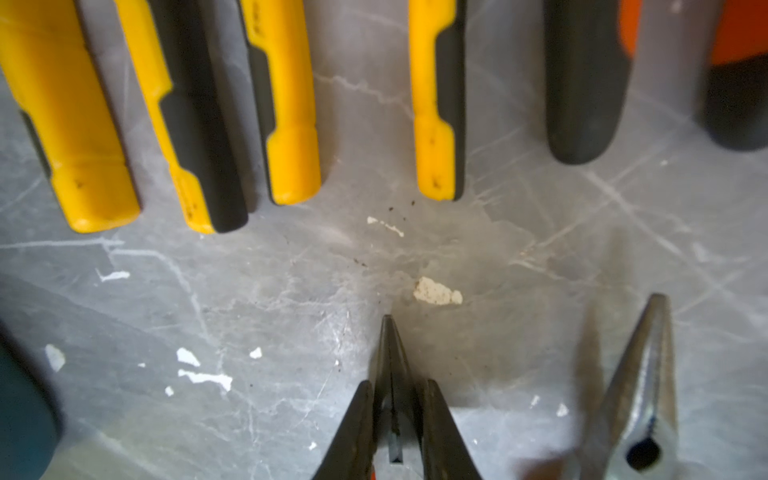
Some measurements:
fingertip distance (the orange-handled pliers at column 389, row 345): 21 millimetres
